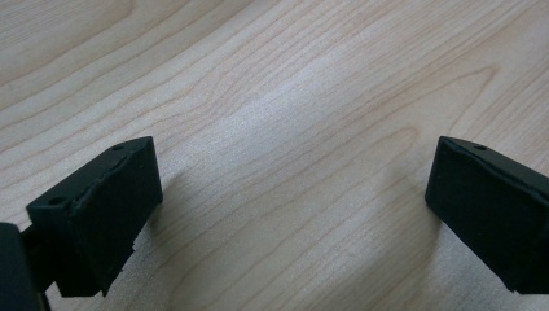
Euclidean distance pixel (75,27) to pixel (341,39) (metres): 0.12
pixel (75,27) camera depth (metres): 0.13
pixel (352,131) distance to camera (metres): 0.11
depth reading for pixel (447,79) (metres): 0.12
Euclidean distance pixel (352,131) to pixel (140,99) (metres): 0.09
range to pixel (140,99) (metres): 0.11
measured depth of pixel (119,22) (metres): 0.13
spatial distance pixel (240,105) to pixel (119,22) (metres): 0.07
